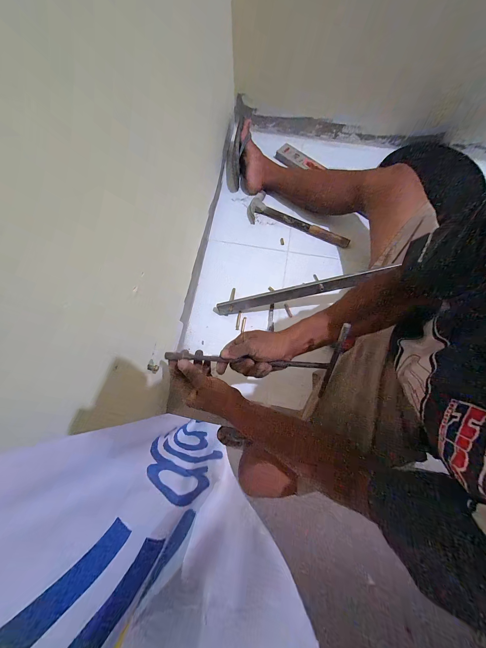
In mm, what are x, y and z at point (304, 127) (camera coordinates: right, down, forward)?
(232, -733, 801)

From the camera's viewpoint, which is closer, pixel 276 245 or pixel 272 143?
pixel 276 245

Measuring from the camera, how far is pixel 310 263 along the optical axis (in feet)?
2.219

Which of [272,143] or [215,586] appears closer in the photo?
[215,586]

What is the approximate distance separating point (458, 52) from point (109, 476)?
1.441 m

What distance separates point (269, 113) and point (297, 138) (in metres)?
0.131

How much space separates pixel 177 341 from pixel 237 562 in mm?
612

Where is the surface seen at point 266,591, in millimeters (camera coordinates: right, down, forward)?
(56, 642, 514)

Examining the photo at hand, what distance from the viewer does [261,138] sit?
0.770 m

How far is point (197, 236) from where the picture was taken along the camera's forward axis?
25.62 inches

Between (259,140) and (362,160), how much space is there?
404 millimetres

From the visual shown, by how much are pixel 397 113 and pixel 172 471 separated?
156.6 cm

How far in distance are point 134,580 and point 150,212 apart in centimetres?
88.3

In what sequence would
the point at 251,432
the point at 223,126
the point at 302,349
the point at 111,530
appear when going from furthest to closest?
1. the point at 223,126
2. the point at 111,530
3. the point at 251,432
4. the point at 302,349

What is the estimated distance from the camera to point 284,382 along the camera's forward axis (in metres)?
0.564

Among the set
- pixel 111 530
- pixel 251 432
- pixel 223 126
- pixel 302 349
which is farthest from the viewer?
pixel 223 126

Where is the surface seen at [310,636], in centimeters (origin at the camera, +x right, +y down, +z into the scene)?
(13.9, 64.8, 44.4)

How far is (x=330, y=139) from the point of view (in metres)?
0.785

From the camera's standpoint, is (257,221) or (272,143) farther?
(272,143)

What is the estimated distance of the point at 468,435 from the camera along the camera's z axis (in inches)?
8.71

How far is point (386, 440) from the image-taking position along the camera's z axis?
37.0cm

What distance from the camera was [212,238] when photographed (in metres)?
0.687

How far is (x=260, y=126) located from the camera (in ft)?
2.438
